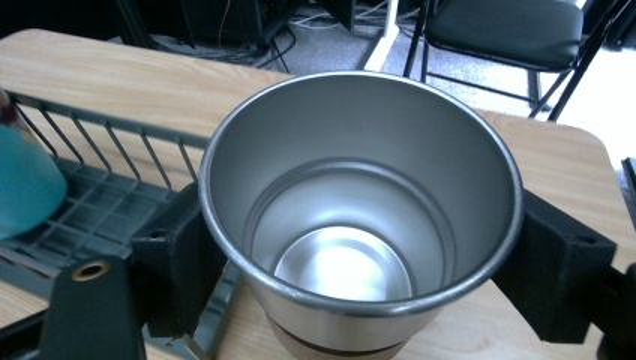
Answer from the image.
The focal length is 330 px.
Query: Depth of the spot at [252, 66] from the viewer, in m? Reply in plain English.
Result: Seen from the camera, the spot at [252, 66] lies at a depth of 1.576 metres.
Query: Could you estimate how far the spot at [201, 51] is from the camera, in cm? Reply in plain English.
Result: The camera sees the spot at [201, 51] at a depth of 160.9 centimetres.
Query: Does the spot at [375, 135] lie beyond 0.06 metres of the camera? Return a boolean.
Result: true
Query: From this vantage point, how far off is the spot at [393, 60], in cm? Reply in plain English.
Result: The depth of the spot at [393, 60] is 157.2 centimetres.
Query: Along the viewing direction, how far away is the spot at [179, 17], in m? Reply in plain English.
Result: The spot at [179, 17] is at a depth of 1.430 metres.
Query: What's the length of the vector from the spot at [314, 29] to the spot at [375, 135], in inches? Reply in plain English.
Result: The segment joining the spot at [314, 29] and the spot at [375, 135] has a length of 75.6 inches.
